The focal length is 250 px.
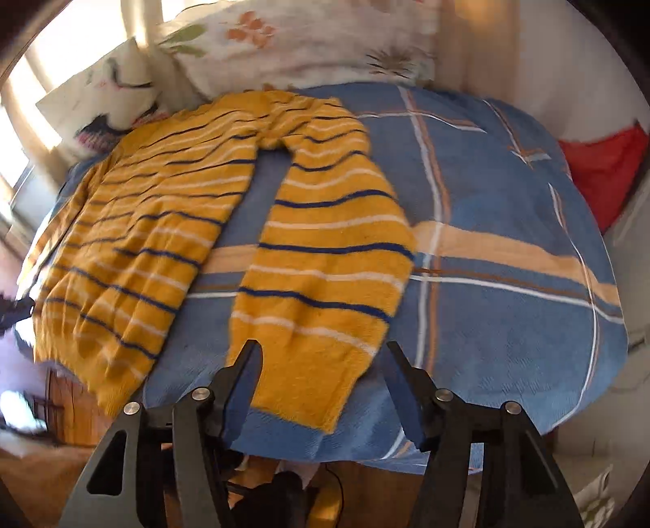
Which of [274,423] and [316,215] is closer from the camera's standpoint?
[274,423]

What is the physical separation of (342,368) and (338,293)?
4.9cm

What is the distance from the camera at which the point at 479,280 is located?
16.1 cm

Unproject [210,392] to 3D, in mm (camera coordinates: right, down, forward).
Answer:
(-37, 38, 71)

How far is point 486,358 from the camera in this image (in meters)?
0.137

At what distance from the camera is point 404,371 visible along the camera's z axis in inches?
3.46

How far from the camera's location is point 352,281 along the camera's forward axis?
16.3cm

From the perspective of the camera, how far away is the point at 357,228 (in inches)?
6.78

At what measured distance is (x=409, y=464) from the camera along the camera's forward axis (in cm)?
12.8

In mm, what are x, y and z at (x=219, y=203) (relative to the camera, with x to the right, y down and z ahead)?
(-98, -72, 216)

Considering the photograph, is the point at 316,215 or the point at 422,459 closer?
the point at 422,459

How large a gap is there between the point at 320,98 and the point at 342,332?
1.164 ft

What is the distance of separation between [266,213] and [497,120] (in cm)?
38.6

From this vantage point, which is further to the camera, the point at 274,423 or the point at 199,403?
the point at 274,423

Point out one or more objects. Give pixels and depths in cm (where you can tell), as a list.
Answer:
- bedspread [507,244]: 16.8 cm
- red cloth [605,170]

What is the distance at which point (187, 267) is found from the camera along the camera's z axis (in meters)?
0.187

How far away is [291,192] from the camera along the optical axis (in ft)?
0.672

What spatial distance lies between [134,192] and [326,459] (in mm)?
387
